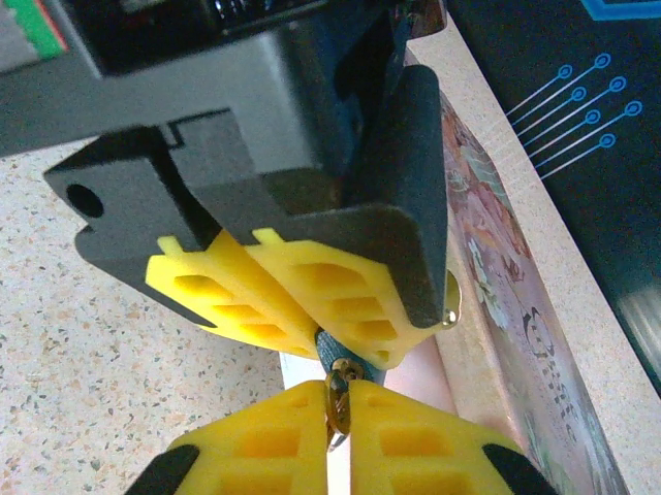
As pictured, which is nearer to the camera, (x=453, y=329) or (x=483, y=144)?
(x=453, y=329)

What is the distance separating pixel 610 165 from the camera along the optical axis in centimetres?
51.1

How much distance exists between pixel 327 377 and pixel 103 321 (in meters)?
0.145

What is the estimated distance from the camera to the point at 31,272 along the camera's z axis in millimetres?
180

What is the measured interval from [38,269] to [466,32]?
676mm

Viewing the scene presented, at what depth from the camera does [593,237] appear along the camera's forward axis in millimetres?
533

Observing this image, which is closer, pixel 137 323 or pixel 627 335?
pixel 137 323

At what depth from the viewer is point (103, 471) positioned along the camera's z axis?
0.165m

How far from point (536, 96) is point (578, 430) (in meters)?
0.527

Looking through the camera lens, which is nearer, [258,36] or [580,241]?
[258,36]

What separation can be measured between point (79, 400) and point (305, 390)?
13.8 centimetres

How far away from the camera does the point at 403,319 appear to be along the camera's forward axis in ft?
0.244

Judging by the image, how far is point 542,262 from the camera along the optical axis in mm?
458

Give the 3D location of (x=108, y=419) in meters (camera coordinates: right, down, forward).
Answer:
(-0.097, 0.073, 0.173)

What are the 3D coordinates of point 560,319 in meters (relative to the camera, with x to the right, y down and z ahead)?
(0.244, 0.072, 0.429)

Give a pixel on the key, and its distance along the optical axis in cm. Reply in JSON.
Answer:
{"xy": [338, 396], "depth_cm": 8.5}

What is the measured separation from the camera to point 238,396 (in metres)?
0.208

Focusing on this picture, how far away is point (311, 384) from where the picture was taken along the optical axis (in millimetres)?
87
